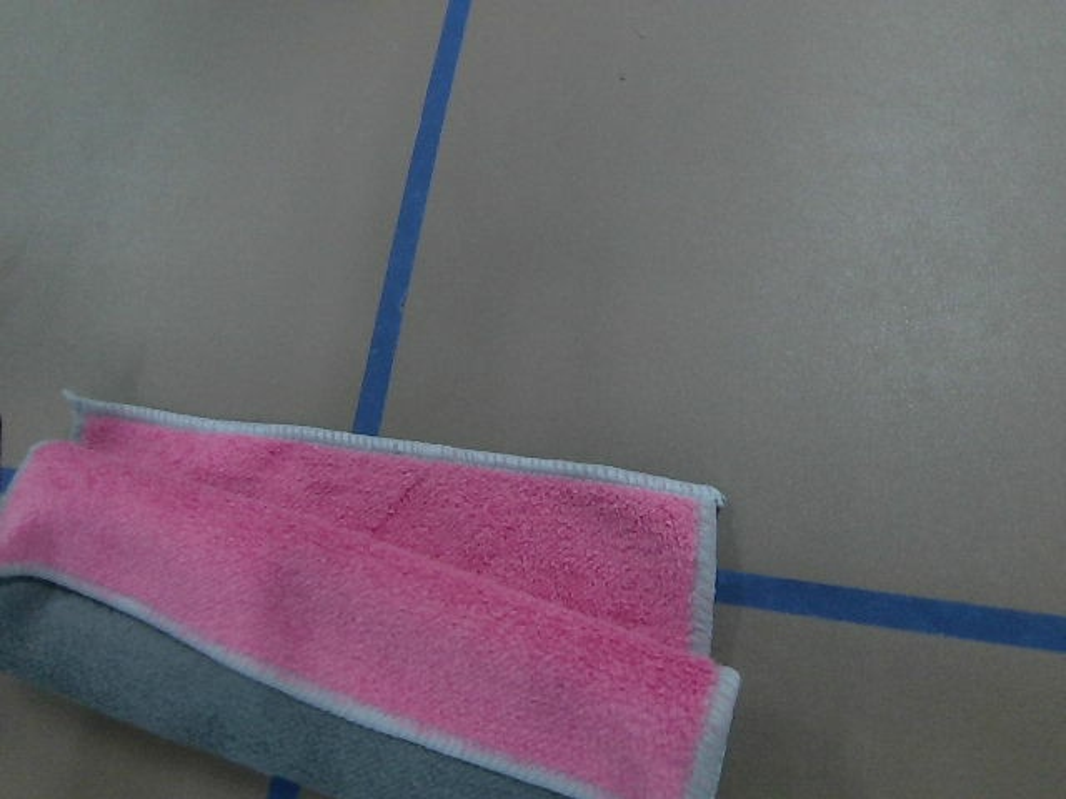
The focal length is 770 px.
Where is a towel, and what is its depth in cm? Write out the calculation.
Pixel: (330, 566)
Endpoints: (351, 736), (389, 442)
Apparent size = sqrt((389 - 351)^2 + (736 - 442)^2) = 296 px
Real size: about 9.3 cm
Distance from the camera = focal length * real size / apparent size = 770 * 9.3 / 296 = 24.2 cm
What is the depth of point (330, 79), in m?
0.327
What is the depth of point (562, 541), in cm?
24.5
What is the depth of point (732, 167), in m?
0.279
